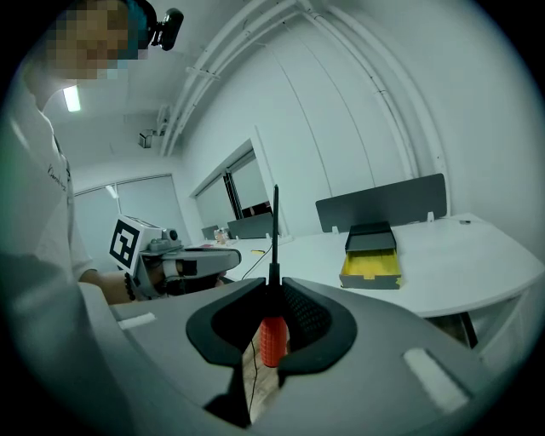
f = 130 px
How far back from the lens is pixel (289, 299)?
9.4 centimeters
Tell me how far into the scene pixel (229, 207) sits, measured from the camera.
190.3 centimeters
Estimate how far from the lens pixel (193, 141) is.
197.4 centimeters
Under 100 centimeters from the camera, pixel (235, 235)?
nope
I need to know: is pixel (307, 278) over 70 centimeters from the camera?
nope
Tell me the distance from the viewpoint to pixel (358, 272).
40.5 centimeters
